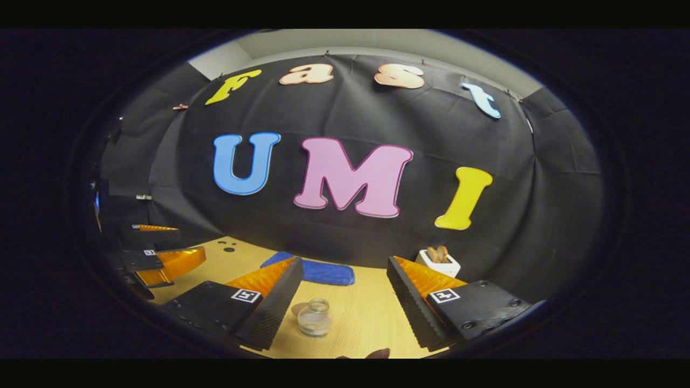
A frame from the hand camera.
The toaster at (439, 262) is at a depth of 48 cm.
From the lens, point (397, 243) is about 61 cm away.
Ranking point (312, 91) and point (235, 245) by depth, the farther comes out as point (235, 245).
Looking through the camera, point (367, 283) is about 58 cm away.
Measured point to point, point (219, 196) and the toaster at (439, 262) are 97 cm apart.
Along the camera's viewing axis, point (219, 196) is 57 cm out.
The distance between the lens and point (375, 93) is 44 cm.
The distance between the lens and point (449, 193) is 52 cm.
